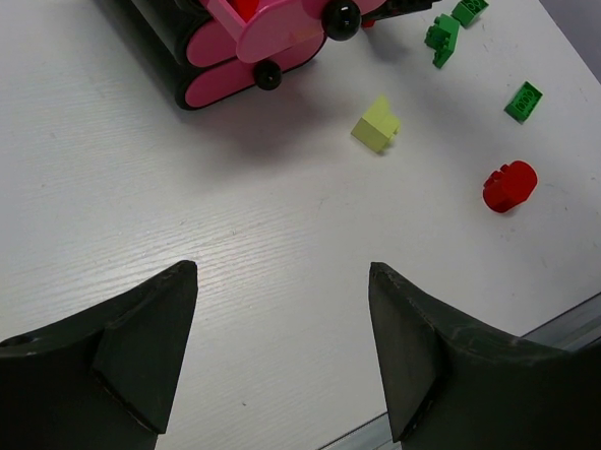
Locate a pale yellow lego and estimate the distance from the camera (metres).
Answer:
[375, 126], 0.436 metres

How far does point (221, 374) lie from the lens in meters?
0.33

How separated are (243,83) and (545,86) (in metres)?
0.47

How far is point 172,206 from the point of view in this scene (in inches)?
14.67

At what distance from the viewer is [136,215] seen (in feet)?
1.18

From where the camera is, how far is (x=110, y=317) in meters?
0.09

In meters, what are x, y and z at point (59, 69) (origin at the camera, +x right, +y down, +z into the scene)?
(-0.241, -0.156, 0.392)

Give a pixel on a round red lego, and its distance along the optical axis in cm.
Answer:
[511, 186], 45.8 cm

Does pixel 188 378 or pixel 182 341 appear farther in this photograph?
pixel 188 378

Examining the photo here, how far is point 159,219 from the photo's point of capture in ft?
1.20

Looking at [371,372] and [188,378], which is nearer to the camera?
[188,378]

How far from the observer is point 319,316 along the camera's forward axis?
37.4 cm

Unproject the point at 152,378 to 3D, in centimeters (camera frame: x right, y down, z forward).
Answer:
(-3.9, 4.1, 10.4)

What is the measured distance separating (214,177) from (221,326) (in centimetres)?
14.6

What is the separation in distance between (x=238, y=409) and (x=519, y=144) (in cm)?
48.0

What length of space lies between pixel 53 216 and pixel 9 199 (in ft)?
0.13

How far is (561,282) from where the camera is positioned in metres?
0.47

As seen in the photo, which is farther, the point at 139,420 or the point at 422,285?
the point at 422,285

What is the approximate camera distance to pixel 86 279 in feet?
1.08
